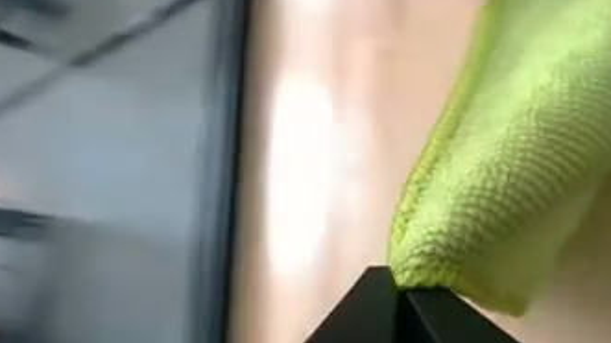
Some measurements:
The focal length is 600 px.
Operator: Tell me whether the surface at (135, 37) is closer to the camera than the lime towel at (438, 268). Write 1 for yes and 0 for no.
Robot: 0
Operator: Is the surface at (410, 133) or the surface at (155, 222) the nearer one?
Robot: The surface at (410, 133).
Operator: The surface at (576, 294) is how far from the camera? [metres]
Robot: The depth is 0.25 m.
